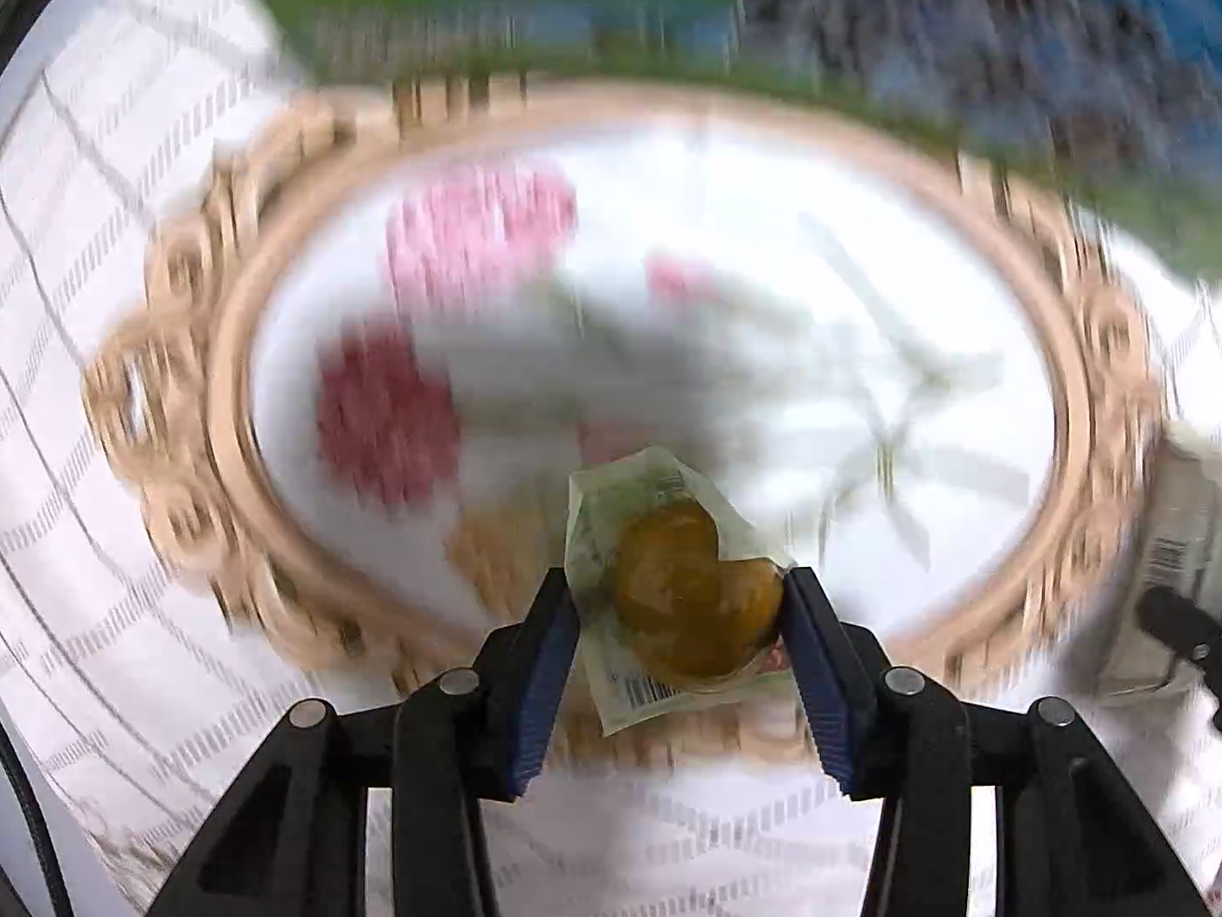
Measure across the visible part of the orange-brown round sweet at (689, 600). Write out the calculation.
Real size: about 3.4 cm
Endpoints: (619, 544), (756, 653)
Size in pixels = sqrt((756 - 619)^2 + (653 - 544)^2) = 175 px
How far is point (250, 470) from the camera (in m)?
0.094
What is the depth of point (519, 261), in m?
0.096
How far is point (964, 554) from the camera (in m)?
0.111
